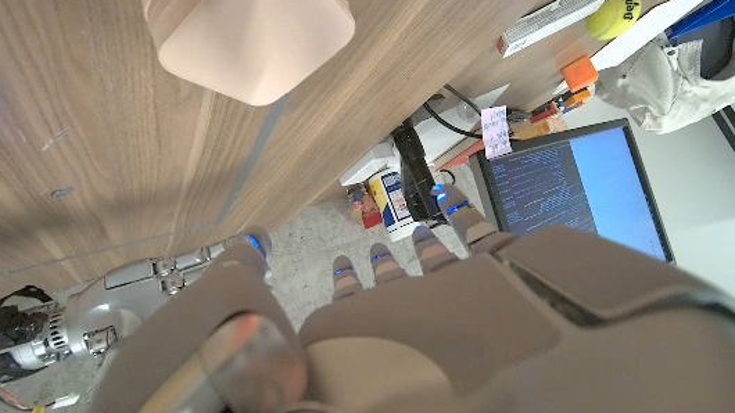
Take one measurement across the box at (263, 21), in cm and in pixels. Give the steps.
Physical size ≈ 12.1 cm
Edges: (146, 21), (354, 21)
Size in the image = 354 - 146 = 208 px
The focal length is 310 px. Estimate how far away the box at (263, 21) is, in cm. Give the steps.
Depth = focal length × physical size / size in the image = 310 × 12.1 / 208 = 18.0 cm
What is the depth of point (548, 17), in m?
0.45
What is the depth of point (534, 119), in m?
1.31
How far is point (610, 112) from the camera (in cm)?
170.1
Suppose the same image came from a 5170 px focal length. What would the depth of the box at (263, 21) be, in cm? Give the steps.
Depth = focal length × physical size / size in the image = 5170 × 12.1 / 208 = 300.8 cm
